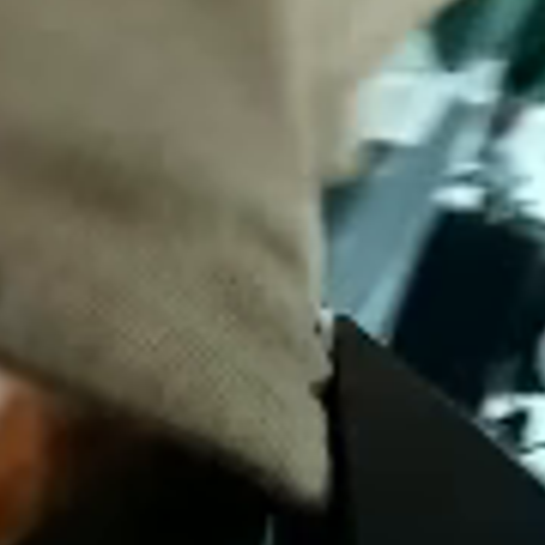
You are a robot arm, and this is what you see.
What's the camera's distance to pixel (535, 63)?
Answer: roughly 102.7cm
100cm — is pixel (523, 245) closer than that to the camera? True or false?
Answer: true
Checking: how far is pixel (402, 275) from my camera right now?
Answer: roughly 78.0cm
